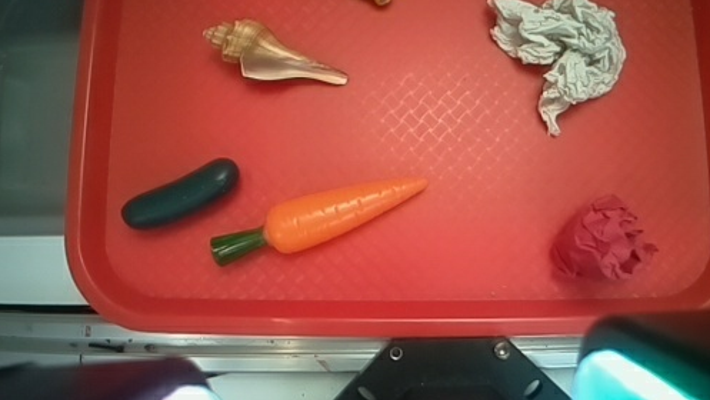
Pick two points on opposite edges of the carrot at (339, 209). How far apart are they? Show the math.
Physical span ≈ 12.7 cm
Edge pixels: (213, 252), (426, 181)
Span in pixels = √((426 - 213)² + (252 - 181)²) = 225 px
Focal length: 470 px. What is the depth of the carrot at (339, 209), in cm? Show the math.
Depth = focal length × physical span / span in pixels = 470 × 12.7 / 225 = 26.5 cm
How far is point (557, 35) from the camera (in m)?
0.270
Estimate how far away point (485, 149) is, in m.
0.285
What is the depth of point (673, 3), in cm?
29.2
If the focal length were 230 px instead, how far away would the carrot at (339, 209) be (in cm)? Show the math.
Depth = focal length × physical span / span in pixels = 230 × 12.7 / 225 = 13.0 cm
